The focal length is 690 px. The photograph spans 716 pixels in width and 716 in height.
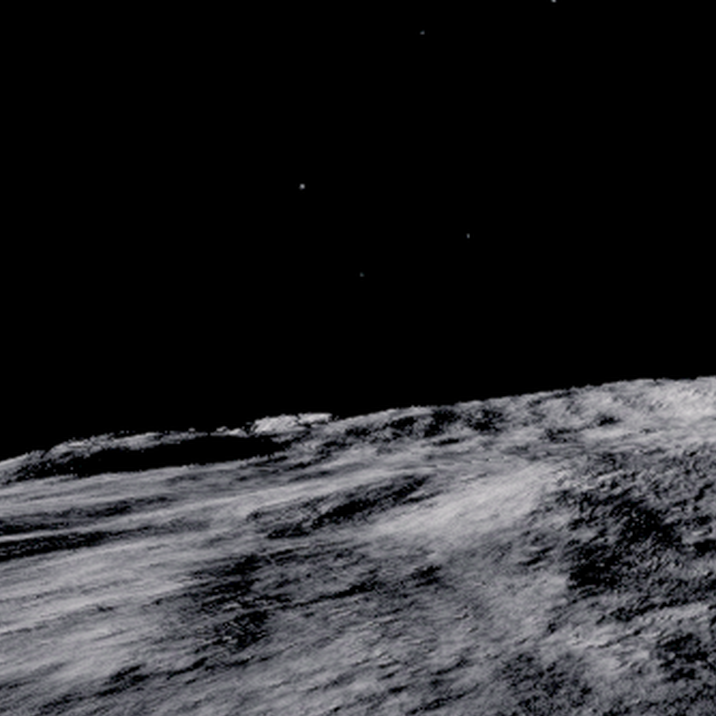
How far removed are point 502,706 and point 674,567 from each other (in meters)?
13.7

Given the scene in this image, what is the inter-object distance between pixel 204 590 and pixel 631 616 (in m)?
14.6

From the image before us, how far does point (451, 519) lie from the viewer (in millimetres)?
35882

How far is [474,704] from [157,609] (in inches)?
522

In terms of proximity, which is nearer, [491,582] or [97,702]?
[97,702]

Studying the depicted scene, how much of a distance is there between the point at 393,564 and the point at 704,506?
15.5 meters

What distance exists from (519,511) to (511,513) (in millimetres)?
568

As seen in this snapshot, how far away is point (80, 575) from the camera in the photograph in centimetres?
2914

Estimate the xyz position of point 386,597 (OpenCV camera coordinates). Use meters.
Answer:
(0.96, 7.98, 21.43)

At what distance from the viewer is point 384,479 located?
5849 cm

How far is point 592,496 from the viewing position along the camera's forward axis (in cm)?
3613

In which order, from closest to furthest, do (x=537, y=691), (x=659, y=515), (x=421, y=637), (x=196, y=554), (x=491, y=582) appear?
(x=537, y=691), (x=421, y=637), (x=491, y=582), (x=659, y=515), (x=196, y=554)

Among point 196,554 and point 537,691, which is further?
point 196,554

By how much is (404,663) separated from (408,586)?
8482 mm

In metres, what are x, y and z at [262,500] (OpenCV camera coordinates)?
(-7.69, 12.03, 54.63)

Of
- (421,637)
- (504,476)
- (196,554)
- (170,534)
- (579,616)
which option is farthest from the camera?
(504,476)

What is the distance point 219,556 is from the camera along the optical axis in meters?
31.4

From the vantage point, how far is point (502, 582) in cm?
2253

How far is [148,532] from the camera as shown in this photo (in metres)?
44.9

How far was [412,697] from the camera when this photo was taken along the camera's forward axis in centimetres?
1228

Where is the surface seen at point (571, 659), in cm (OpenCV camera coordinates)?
(473, 672, 1404)

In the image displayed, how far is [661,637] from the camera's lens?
15201 mm

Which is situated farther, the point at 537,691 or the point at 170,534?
the point at 170,534
